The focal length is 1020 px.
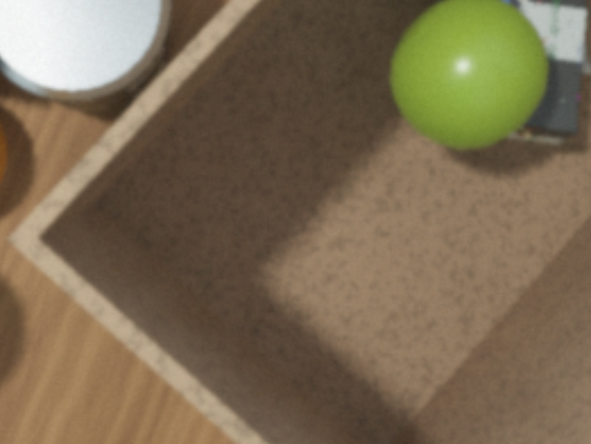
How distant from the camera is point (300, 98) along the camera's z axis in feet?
1.65

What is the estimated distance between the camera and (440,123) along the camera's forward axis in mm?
401

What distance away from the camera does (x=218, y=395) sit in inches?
11.56

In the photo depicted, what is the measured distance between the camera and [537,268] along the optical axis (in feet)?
1.71

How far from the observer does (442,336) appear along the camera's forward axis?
0.52 metres
